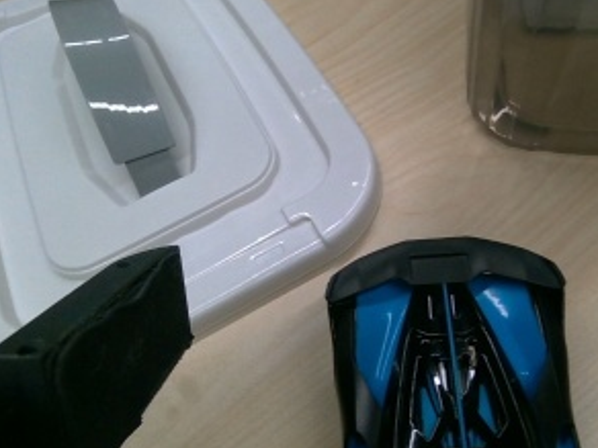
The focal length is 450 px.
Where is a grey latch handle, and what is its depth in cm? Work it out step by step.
Location: (91, 29)
Endpoints: (88, 101), (147, 76)
Apparent span = √((147 - 88)² + (101 - 76)²) = 64 px
Physical span ≈ 2.3 cm
Depth = focal length × physical span / apparent span = 450 × 2.3 / 64 = 16.2 cm
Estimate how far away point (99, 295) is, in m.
0.070
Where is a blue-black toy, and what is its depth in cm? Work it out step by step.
Location: (447, 305)
Endpoints: (336, 378), (567, 355)
Apparent span = √((567 - 336)² + (378 - 355)²) = 232 px
Physical span ≈ 6.2 cm
Depth = focal length × physical span / apparent span = 450 × 6.2 / 232 = 12.0 cm
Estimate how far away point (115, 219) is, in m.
0.173
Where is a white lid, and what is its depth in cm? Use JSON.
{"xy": [269, 203], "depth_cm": 17.6}
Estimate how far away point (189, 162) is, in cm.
18.6
